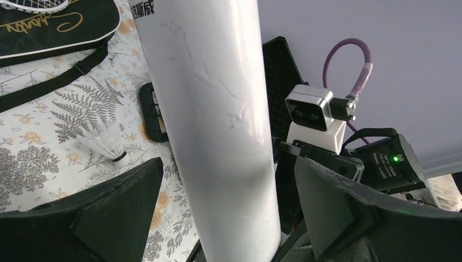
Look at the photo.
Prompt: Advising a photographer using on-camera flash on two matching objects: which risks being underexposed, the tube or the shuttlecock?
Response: The shuttlecock

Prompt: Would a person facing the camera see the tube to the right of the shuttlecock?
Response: No

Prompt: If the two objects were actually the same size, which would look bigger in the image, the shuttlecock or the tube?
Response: The tube

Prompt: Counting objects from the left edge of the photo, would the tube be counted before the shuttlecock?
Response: No

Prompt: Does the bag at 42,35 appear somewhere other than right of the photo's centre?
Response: Yes

